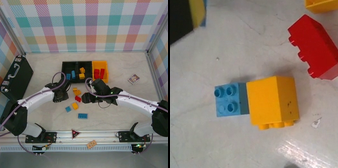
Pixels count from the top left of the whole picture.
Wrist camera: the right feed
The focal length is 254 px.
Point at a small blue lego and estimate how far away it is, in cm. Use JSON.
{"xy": [231, 100], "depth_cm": 25.0}
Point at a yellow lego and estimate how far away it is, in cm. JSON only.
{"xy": [271, 101], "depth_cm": 20.9}
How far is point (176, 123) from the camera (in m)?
0.321
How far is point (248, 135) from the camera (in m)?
0.261
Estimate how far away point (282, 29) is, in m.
0.243
